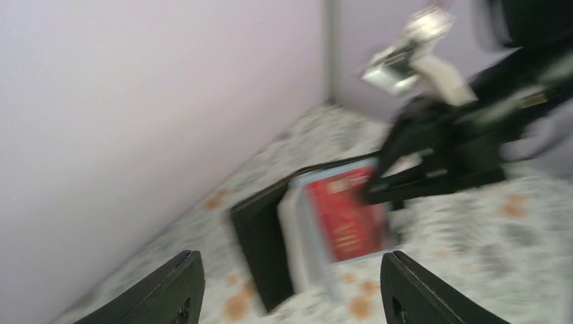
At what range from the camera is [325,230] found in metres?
0.27

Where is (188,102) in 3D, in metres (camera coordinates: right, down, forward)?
(-0.204, -0.121, 0.599)

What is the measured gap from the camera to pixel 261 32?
680mm

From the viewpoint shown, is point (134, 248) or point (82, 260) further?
point (134, 248)

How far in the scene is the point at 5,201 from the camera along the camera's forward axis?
16.69 inches

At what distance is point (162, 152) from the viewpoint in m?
0.60

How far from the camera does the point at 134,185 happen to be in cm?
57.8

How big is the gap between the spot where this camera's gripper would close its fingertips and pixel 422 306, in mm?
41

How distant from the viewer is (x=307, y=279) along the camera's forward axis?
240 mm

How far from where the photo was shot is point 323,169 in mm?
256

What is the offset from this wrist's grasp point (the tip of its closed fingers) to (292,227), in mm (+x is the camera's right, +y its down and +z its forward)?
(2, 21, 148)

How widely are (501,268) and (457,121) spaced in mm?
461

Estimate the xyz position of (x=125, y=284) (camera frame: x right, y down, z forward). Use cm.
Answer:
(-32.6, 24.8, 58.2)

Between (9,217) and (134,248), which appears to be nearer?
(9,217)

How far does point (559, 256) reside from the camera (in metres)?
0.53

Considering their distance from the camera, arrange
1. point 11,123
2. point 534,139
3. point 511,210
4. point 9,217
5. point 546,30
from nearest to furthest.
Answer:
1. point 546,30
2. point 11,123
3. point 9,217
4. point 511,210
5. point 534,139

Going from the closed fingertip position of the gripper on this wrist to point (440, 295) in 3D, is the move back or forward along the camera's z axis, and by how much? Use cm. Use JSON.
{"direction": "back", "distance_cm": 3.3}

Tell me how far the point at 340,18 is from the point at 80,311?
0.93m

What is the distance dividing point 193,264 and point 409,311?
0.06m

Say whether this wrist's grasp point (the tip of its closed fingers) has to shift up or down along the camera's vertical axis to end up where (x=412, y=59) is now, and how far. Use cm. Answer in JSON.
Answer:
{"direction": "up", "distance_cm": 10.7}

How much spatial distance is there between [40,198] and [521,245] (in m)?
0.85

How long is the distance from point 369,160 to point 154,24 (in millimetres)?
445

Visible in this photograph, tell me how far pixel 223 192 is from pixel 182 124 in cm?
21.2

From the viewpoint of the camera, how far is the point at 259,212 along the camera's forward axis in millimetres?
232

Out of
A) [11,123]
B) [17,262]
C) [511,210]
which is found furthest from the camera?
[511,210]

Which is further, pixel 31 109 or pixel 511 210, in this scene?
pixel 511 210

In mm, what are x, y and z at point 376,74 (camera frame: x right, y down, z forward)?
(67, -65, 218)
